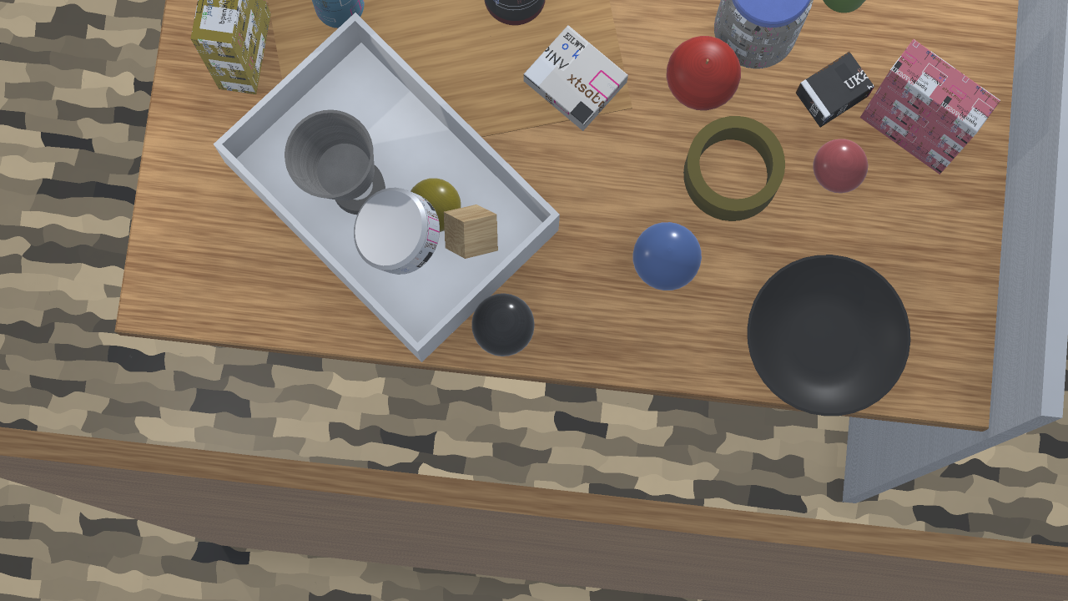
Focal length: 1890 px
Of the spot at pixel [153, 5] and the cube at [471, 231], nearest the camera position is the cube at [471, 231].
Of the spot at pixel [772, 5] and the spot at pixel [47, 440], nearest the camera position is the spot at pixel [47, 440].
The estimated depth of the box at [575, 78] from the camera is 1.99 metres.
